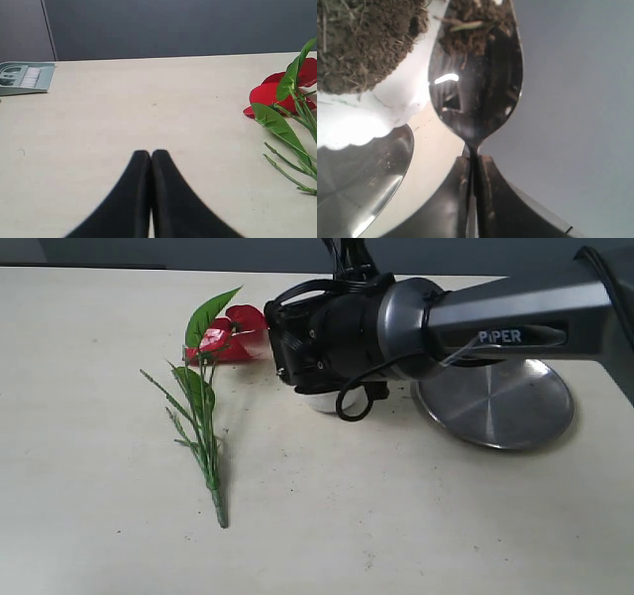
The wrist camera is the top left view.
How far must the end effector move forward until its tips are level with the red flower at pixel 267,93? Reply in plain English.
Along the tool axis, the red flower at pixel 267,93 sits beyond the tool tip by 33.2 cm.
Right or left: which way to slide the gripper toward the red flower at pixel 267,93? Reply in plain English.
With the gripper as reference, the red flower at pixel 267,93 sits to the right.
